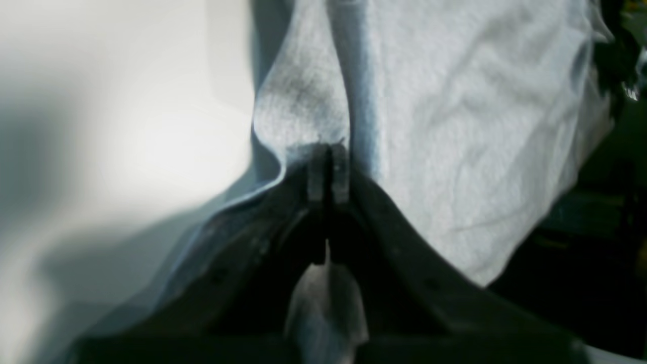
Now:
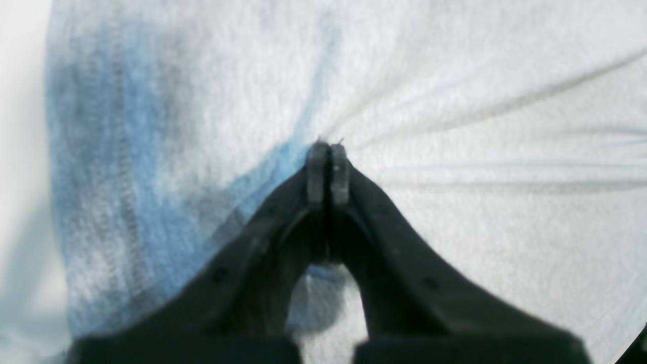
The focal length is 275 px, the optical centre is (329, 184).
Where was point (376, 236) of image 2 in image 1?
on the gripper
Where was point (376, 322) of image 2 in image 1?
on the gripper
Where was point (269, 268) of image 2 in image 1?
on the gripper
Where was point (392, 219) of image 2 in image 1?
on the gripper
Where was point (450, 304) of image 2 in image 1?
on the gripper
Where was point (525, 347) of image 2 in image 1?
on the gripper
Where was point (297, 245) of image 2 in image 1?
on the gripper
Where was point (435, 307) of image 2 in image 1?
on the gripper
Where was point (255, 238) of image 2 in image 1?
on the gripper
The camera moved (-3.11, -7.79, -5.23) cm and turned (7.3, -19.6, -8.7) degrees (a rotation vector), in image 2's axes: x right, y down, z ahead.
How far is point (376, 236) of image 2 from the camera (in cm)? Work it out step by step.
In image 1: it moves with the camera, so can't triangulate
Depth by eye ≈ 8.8 cm
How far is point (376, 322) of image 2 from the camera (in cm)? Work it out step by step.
In image 1: it moves with the camera, so can't triangulate
Depth by eye ≈ 9.2 cm
